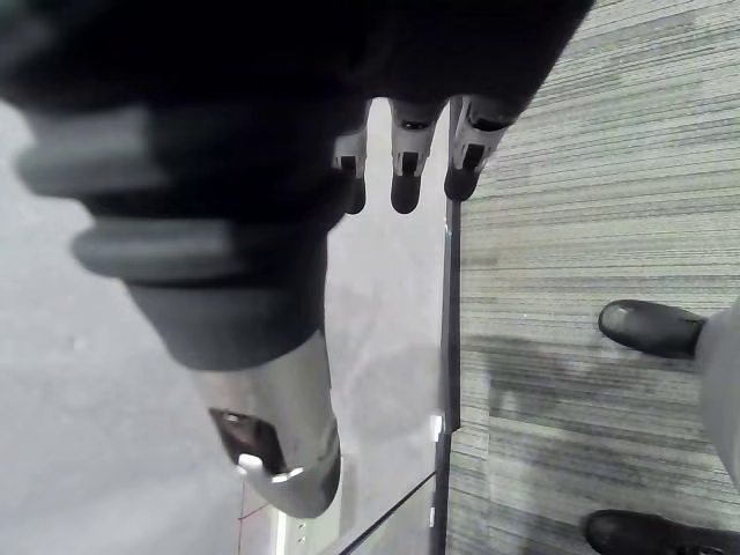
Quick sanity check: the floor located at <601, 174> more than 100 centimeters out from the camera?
no
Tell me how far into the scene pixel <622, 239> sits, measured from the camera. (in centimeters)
The estimated depth of pixel <622, 239> from the camera is 55.0 centimeters.
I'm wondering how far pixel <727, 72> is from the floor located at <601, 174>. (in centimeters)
The direct distance between the floor located at <601, 174> and pixel <727, 72> works out to 21.8 centimeters.
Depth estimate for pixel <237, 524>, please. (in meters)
From where the picture was taken, pixel <237, 524> is about 0.267 meters away.
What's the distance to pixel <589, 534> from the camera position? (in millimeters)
The distance between the lens and pixel <589, 534> is 509 millimeters.
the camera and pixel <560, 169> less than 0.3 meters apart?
no
